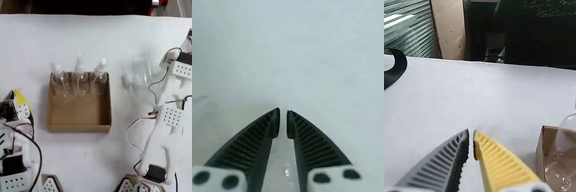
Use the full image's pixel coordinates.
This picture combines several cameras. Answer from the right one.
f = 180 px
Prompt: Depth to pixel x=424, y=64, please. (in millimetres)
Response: 385 mm

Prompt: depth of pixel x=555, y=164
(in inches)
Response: 8.2 in

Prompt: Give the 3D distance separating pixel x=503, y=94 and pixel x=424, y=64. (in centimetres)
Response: 18.4 cm

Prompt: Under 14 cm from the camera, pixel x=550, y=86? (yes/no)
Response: No

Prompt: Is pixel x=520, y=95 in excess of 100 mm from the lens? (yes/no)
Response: Yes

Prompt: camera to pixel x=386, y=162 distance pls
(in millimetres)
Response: 232 mm

